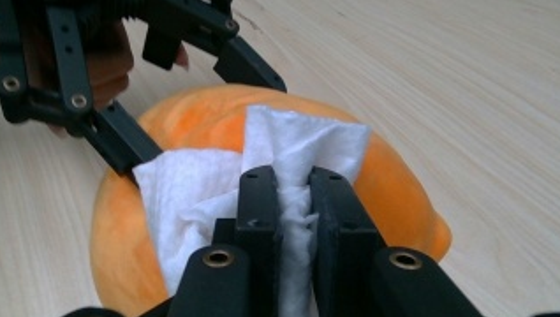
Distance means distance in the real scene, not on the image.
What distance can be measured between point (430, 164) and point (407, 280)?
0.202 metres

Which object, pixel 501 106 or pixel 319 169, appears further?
pixel 501 106

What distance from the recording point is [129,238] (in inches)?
4.29

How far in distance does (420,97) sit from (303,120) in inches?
8.00

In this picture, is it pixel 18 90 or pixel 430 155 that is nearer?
pixel 18 90

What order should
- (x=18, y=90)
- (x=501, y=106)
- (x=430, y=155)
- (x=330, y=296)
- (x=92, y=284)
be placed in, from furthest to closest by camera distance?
(x=501, y=106), (x=430, y=155), (x=92, y=284), (x=18, y=90), (x=330, y=296)

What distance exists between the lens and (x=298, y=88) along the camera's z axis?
303 mm

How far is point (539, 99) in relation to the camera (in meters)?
0.292

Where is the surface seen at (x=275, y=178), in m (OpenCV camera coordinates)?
(-0.001, 0.005, 0.100)

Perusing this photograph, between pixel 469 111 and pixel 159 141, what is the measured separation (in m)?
0.234

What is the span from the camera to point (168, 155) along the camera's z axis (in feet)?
0.370

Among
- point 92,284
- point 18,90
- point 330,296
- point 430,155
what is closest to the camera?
point 330,296

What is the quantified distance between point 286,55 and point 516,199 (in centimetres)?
20.2

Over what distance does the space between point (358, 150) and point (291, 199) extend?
37mm

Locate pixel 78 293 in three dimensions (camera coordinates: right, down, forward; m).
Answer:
(-0.105, 0.070, 0.189)

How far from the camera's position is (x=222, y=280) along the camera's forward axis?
6.1 cm

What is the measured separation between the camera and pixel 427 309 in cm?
5.7

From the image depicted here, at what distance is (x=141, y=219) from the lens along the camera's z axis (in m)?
0.110

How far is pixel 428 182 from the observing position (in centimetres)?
24.1

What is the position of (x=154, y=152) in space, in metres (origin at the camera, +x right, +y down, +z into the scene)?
(-0.042, -0.002, 0.126)

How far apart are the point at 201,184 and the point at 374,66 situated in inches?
9.98

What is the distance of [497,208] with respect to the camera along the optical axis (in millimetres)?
228
